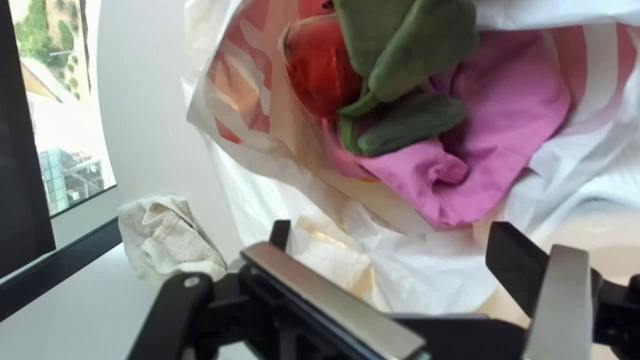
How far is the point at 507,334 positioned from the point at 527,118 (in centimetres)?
20.4

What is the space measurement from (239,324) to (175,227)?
0.526 meters

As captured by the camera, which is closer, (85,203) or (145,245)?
(145,245)

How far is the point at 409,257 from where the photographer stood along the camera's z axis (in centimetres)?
26.4

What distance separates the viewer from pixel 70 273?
1297 mm

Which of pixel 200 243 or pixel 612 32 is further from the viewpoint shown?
pixel 200 243

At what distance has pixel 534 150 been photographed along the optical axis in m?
0.239

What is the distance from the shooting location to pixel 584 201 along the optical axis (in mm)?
192

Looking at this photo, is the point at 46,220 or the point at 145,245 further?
the point at 46,220

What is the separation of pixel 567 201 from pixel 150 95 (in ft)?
1.698

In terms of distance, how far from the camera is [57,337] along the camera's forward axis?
1.107m

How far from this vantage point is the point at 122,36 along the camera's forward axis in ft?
1.645

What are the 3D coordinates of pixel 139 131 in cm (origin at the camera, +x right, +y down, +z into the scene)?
(-28.4, -7.8, 57.0)

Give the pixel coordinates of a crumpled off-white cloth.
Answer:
(170, 240)

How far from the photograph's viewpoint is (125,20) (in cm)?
48.7

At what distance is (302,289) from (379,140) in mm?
177

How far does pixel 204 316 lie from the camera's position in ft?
0.326

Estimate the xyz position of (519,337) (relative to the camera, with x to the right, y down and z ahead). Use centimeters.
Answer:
(4.7, 3.7, 8.8)
